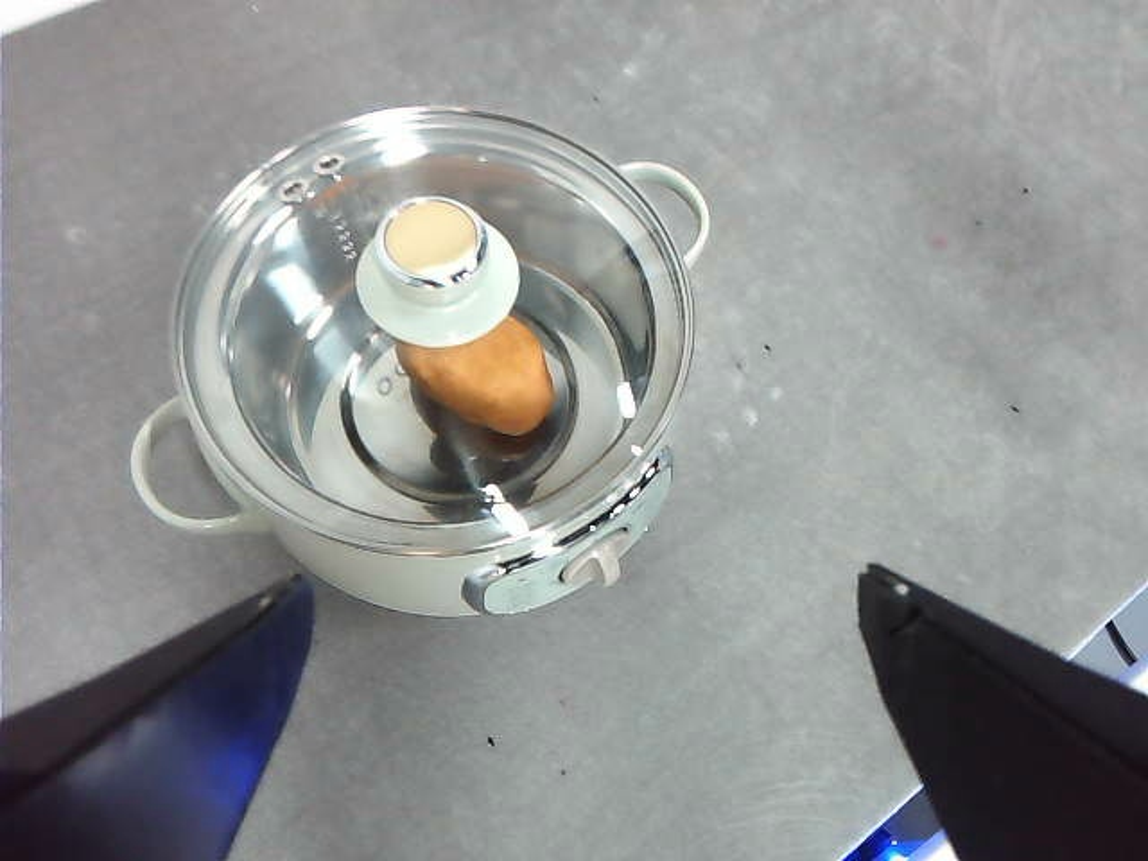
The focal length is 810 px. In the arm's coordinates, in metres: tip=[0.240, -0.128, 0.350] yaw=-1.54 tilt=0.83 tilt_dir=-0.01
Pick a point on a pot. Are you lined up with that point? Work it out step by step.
Pot: pixel (400, 542)
Spot straight below the gripper: (567, 769)
Error right in the picture ~ -0.072 m
Error up in the picture ~ 0.078 m
Picture right, in the arm's axes = (cos(yaw), sin(yaw)) = (cos(-1.54), sin(-1.54)) = (0.031, -1.000)
Picture up, in the arm's axes = (-sin(yaw), cos(yaw)) = (1.000, 0.031)
Move = error right * picture right + error up * picture up = -0.072 * (0.031, -1.000) + 0.078 * (1.000, 0.031) = (0.076, 0.074) m
New position = tip + move = (0.240, -0.128) + (0.076, 0.074) = (0.316, -0.054) m
Length of the move = sqrt(0.076**2 + 0.074**2) = 0.106 m
Lined up (within 0.02 m)? 0.106 >= 0.02, so no
